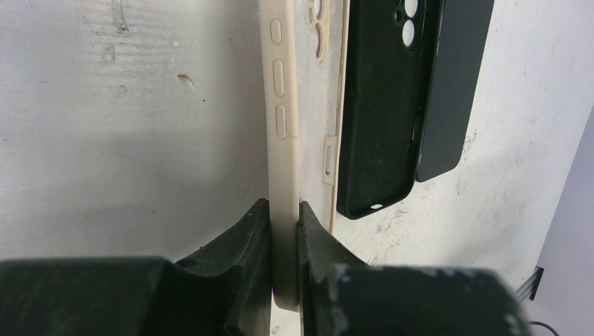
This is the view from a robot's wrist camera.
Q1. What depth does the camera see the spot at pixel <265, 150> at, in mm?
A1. The camera is 157 millimeters from the spot at pixel <265, 150>.

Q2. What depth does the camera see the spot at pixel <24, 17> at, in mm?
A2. The camera is 91 millimeters from the spot at pixel <24, 17>.

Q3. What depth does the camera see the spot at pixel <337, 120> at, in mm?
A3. The camera is 176 millimeters from the spot at pixel <337, 120>.

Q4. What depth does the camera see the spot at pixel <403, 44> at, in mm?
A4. The camera is 192 millimeters from the spot at pixel <403, 44>.

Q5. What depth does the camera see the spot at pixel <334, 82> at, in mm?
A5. The camera is 167 millimeters from the spot at pixel <334, 82>.

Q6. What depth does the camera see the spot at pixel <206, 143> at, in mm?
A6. The camera is 137 millimeters from the spot at pixel <206, 143>.

